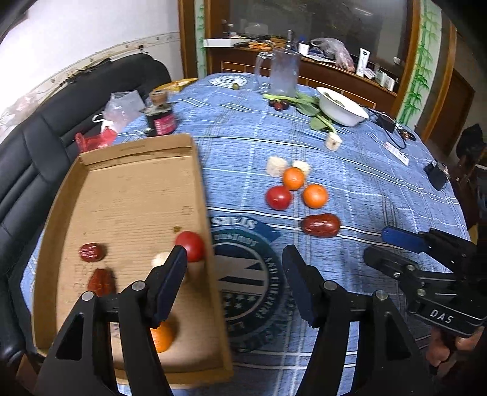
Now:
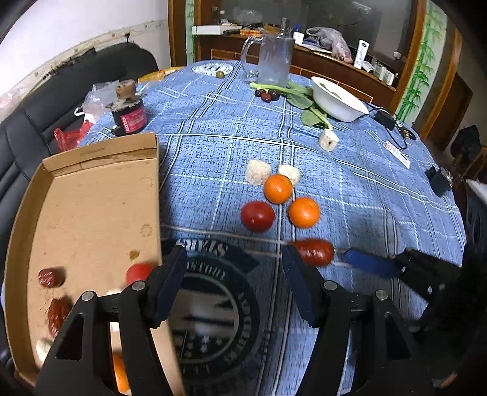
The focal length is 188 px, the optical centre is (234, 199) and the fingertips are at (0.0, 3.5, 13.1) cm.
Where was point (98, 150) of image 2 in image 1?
[138, 147]
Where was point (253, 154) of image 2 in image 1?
[271, 153]
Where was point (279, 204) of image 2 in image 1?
[294, 190]
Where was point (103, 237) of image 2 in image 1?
[145, 218]
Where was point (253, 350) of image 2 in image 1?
[280, 306]
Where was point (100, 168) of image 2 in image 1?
[138, 163]
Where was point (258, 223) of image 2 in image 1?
[278, 204]
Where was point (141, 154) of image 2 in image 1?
[176, 152]
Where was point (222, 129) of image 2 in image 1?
[243, 133]
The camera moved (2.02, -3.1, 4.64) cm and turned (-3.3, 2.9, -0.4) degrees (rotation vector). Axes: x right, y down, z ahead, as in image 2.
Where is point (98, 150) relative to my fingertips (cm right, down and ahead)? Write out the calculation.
Match in image 1: (138, 147)
Lens distortion: too large to triangulate
Estimated depth ≈ 19.9 cm
Right of the camera ≈ -18.4 cm
Down from the camera ≈ -6.6 cm
Offset = (right, down, depth) - fingertips = (-18.4, -6.6, 19.9) - (0.0, 3.5, 13.1) = (-18.4, -10.1, 6.8) cm
Between the fingers? no
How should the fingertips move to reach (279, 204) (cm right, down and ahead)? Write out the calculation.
Match in image 1: (294, 190)
Lens distortion: small
Without the rotation = (294, 190) rotated by (3.3, -2.9, 0.4) degrees = (284, 180)
Disparity in y = 180 - 204 = -24 px
Pixels from centre = 180 - 199 = -19 px
Depth = (focal length × move down - pixels from centre × move ahead) / disparity = (188 × (-3.1) - (-19) × 4.64) / (-24) = (-582.8 - (-88.16)) / (-24) = -494.64 / (-24) = 20.6 cm
Right of the camera = (x - centre x) × depth / focal length = (279 - 234) × 20.6 / 188 = 4.9 cm
Down from the camera = (y - centre y) × depth / focal length = (204 - 199) × 20.6 / 188 = 0.5 cm
Offset = (right, down, depth) - fingertips = (4.9, 0.5, 20.6) - (0.0, 3.5, 13.1) = (4.9, -3.0, 7.5) cm
Between the fingers? no
